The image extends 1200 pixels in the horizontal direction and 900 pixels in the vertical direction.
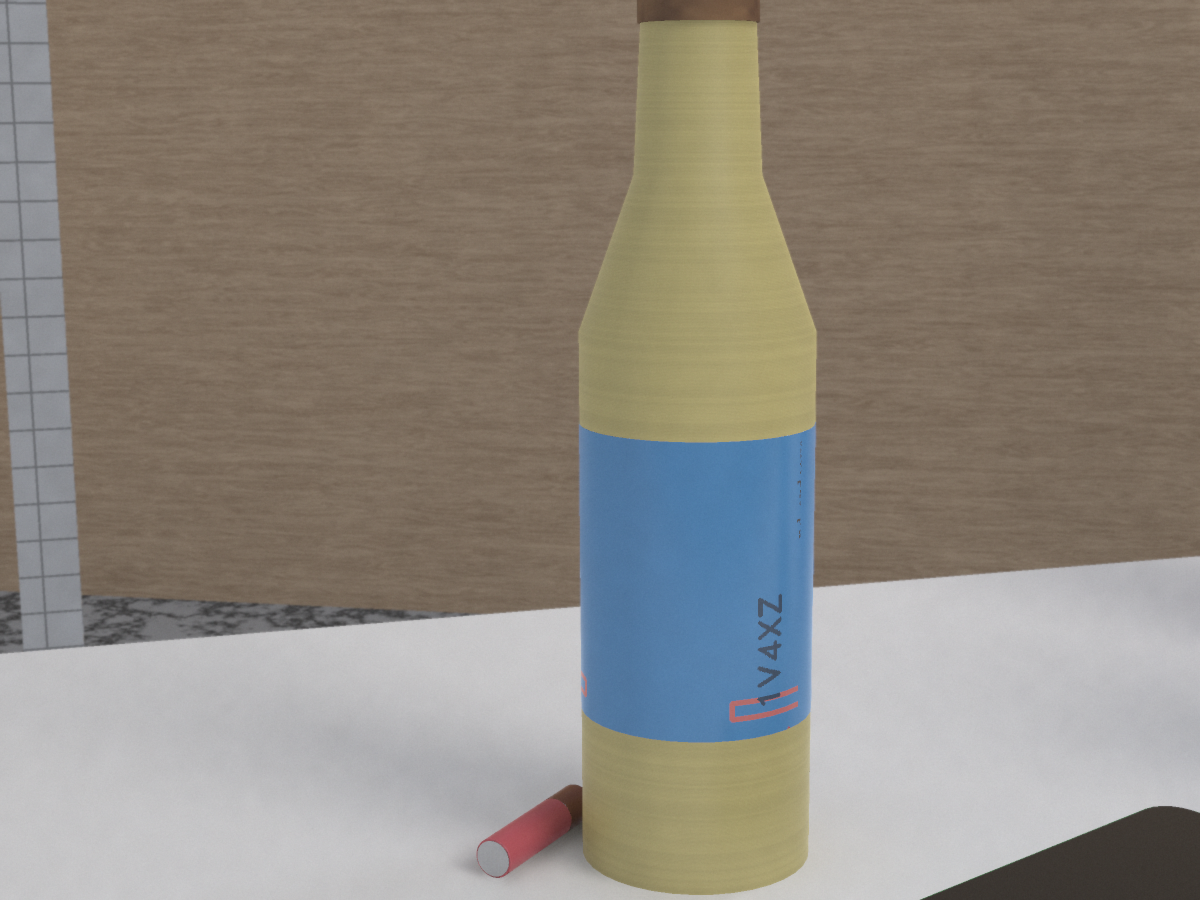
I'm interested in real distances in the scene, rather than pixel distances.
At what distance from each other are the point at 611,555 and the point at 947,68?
2949mm

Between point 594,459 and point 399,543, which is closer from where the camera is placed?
point 594,459

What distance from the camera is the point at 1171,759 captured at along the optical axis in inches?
21.72

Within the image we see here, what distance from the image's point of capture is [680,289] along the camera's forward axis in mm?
436

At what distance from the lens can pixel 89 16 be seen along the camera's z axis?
3538 mm

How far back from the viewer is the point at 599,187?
3408 millimetres

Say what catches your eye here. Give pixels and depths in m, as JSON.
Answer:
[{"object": "battery", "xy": [531, 832], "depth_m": 0.477}]

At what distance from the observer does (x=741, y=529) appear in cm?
44.3

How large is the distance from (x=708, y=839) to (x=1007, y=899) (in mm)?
73

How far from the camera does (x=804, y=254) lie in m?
3.36

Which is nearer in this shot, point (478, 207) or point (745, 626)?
point (745, 626)

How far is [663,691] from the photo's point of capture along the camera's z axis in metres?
0.45

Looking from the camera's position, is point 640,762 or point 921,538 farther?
point 921,538

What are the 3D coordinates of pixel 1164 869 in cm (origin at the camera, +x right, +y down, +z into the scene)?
(13.9, 10.3, 45.2)

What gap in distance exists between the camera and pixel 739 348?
435 mm

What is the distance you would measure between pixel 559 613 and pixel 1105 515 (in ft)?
9.14

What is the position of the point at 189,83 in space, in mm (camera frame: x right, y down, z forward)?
(-789, -704, 3524)

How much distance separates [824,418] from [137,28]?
1511 millimetres
